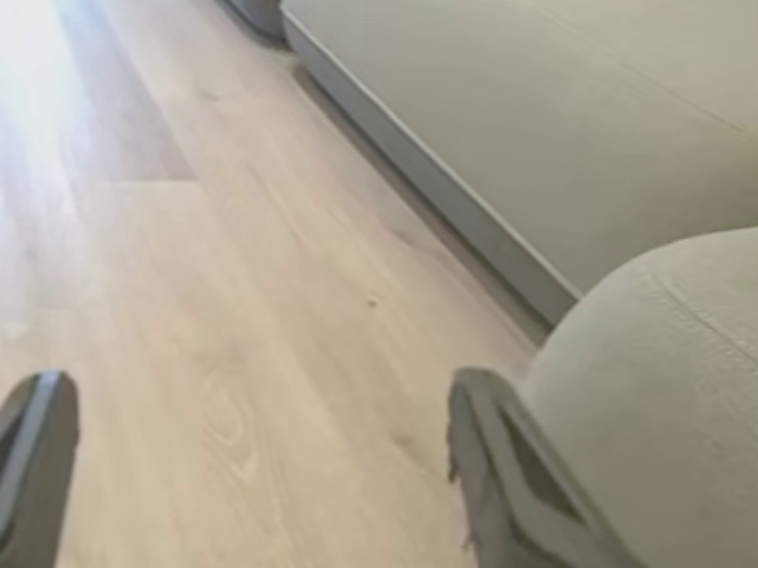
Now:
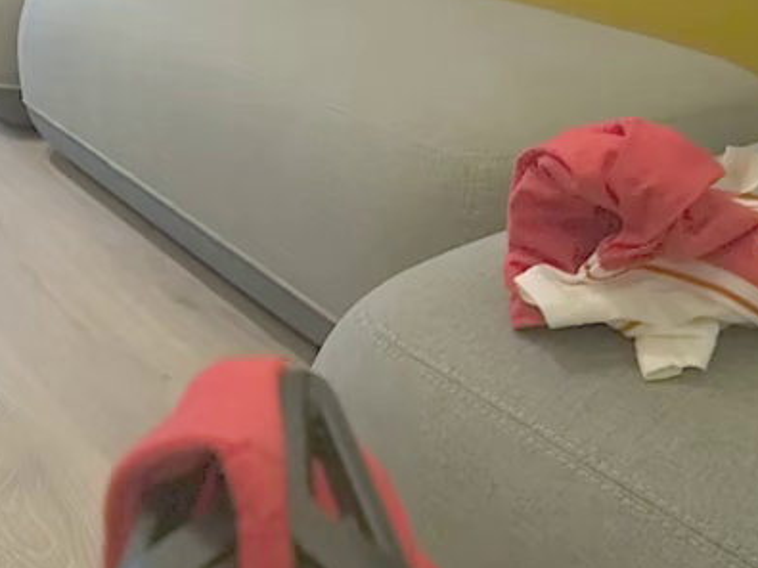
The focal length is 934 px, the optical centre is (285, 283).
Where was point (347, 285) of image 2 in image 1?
[595, 251]
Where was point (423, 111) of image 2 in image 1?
[723, 84]
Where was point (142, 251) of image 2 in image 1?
[365, 178]
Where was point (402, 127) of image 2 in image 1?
[697, 95]
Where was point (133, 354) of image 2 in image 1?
[341, 274]
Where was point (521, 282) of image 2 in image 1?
out of view
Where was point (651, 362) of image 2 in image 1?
out of view
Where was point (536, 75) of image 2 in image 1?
out of view
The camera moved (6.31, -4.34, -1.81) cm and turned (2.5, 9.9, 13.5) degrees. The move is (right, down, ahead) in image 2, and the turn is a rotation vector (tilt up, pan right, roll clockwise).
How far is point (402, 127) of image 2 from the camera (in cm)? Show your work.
In image 1: (697, 95)
Lens distortion: small
With the camera's turn undone = (697, 95) rotated by (-2.5, -9.9, -13.5) degrees = (469, 79)
Parallax in x = 469 - 402 = 67 px
Pixels from centre = 469 - 285 = 184 px
Depth = (focal length · move right - pixels from centre · move ahead) / parallax = (934 · 6.31 - 184 · (-1.81)) / 67 = (5893.54 - (-333.04)) / 67 = 6226.58 / 67 = 92.9 cm
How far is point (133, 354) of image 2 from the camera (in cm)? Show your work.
In image 1: (341, 274)
Lens distortion: small
With the camera's turn undone = (341, 274) rotated by (-2.5, -9.9, -13.5) degrees = (182, 321)
Parallax in x = 182 - 133 = 49 px
Pixels from centre = 182 - 285 = -103 px
Depth = (focal length · move right - pixels from centre · move ahead) / parallax = (934 · 6.31 - (-103) · (-1.81)) / 49 = (5893.54 - 186.43) / 49 = 5707.11 / 49 = 116.5 cm
